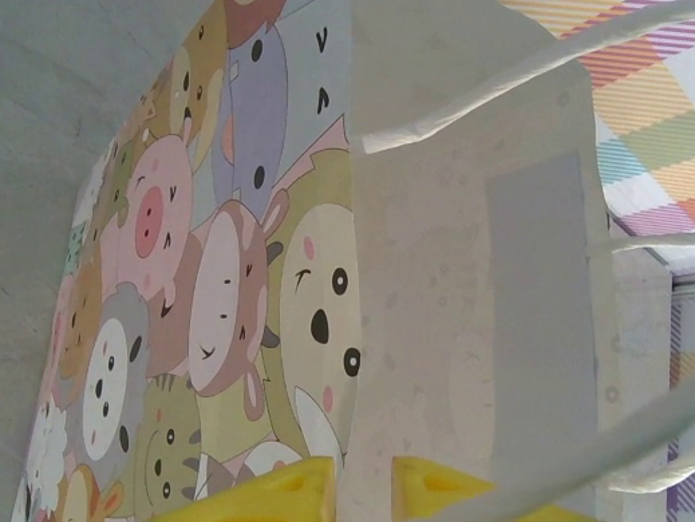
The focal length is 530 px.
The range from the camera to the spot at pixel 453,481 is 8 cm.
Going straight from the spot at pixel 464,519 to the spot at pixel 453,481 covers 1 cm.
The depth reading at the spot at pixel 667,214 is 76 cm.
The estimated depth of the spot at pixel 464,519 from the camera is 7 cm.
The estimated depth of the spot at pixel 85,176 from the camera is 33 cm.
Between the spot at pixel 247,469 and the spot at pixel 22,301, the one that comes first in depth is the spot at pixel 247,469.
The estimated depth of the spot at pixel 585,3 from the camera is 49 cm.
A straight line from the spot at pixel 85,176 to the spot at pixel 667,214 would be 77 cm long.
